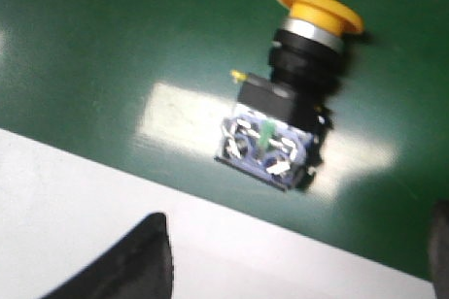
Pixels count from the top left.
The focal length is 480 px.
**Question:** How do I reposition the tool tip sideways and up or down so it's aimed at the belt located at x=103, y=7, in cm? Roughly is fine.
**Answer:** 10 centimetres to the left and 4 centimetres up

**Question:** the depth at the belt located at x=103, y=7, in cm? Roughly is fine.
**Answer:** 25 centimetres

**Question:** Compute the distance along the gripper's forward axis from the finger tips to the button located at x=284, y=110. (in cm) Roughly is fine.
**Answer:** 9 centimetres

